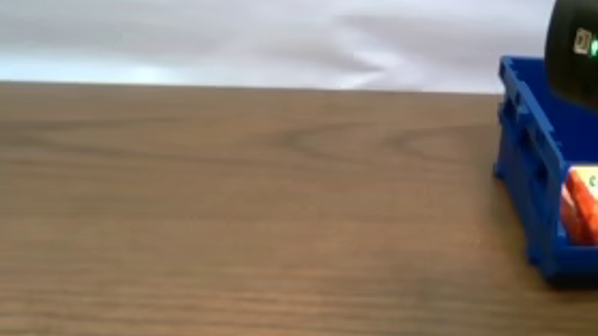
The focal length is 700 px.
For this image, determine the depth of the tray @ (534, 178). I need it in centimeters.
39.0 cm

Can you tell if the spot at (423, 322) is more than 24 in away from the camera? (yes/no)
no

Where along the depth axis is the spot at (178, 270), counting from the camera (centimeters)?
40.5 cm

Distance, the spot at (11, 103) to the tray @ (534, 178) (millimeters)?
427 mm

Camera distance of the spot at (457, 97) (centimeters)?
61.3 cm

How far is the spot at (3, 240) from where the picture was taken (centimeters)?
43.5 cm

